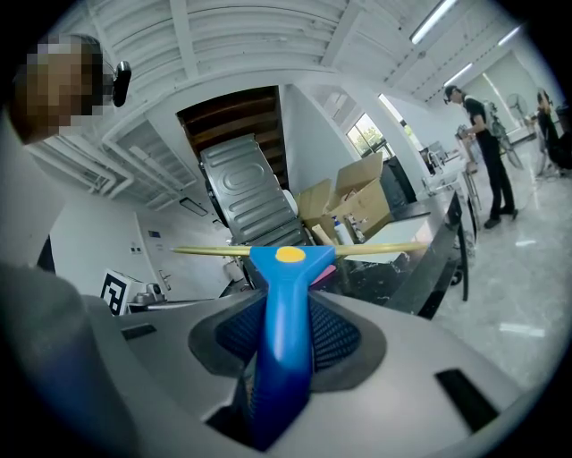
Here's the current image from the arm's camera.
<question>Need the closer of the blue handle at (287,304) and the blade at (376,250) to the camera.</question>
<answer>I'd say the blue handle.</answer>
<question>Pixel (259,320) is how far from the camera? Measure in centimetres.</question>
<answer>The depth is 9.2 centimetres.</answer>
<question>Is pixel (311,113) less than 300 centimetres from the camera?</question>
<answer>Yes</answer>
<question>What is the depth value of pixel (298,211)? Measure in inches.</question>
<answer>45.4 inches, roughly.</answer>
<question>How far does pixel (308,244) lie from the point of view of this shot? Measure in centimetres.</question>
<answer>Depth: 99.4 centimetres.</answer>
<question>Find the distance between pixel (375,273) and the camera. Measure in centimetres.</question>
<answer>36.2 centimetres from the camera.</answer>
